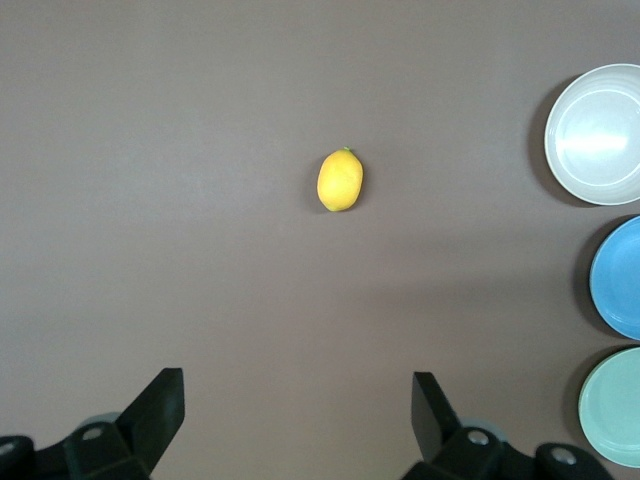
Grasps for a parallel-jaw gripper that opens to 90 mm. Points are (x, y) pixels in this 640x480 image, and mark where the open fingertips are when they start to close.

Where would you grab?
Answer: [[311, 178], [368, 183]]

